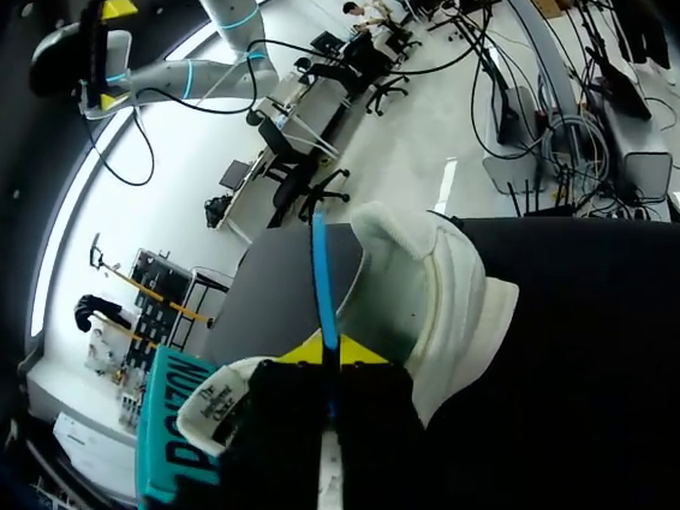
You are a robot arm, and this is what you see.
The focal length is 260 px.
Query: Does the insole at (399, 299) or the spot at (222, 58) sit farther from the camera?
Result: spot at (222, 58)
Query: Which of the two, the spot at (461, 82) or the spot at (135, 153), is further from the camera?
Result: spot at (135, 153)
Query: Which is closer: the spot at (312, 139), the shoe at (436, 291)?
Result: shoe at (436, 291)
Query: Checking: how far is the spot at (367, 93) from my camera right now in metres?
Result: 3.17
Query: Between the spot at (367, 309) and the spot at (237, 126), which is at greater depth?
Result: spot at (237, 126)
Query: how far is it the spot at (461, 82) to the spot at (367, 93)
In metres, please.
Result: 1.90
